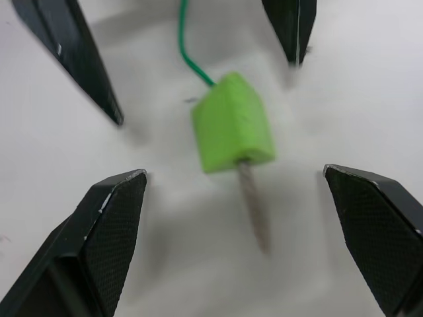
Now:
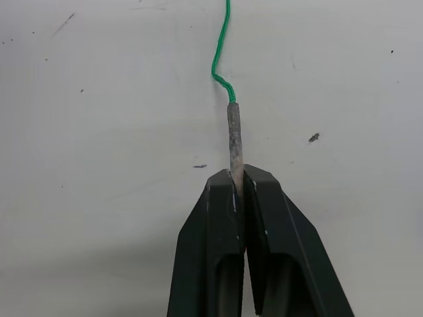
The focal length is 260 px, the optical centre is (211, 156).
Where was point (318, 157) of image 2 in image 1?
[312, 77]
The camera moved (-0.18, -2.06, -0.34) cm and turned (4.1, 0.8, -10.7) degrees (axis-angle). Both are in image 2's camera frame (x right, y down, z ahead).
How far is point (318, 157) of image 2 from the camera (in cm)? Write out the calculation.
Same point in image 1: (312, 77)
Lens distortion: small
Corrected for the turn = (312, 77) rotated by (-4.1, -0.8, 10.7) degrees = (317, 116)
Disparity in y = 116 - 157 = -41 px
Pixels from centre = 116 - 156 = -40 px
Depth = (focal length × move down - pixels from centre × move ahead) / disparity = (260 × (-2.06) - (-40) × (-0.34)) / (-41) = (-535.6 - 13.6) / (-41) = -549.2 / (-41) = 13.4 cm
